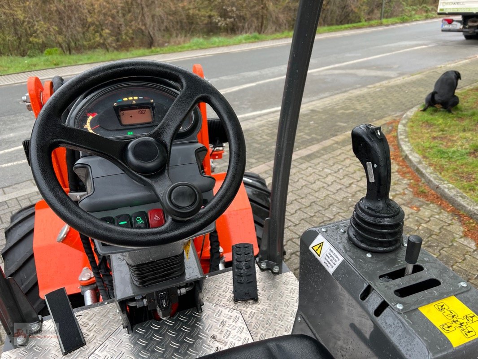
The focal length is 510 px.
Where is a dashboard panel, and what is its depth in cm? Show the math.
Location: (129, 110)
Edges: (70, 113), (197, 110)
Apparent span = sqrt((197 - 70)^2 + (113 - 110)^2) = 127 px
True span ≈ 23.9 cm
Depth = focal length * true span / apparent span = 510 * 23.9 / 127 = 96.0 cm
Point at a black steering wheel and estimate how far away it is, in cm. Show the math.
Location: (135, 153)
Edges: (32, 144), (244, 165)
Apparent span = sqrt((244 - 32)^2 + (165 - 144)^2) = 213 px
True span ≈ 36.3 cm
Depth = focal length * true span / apparent span = 510 * 36.3 / 213 = 86.9 cm
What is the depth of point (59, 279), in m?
1.207
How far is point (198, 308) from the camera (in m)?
1.167
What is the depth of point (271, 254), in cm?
124.6
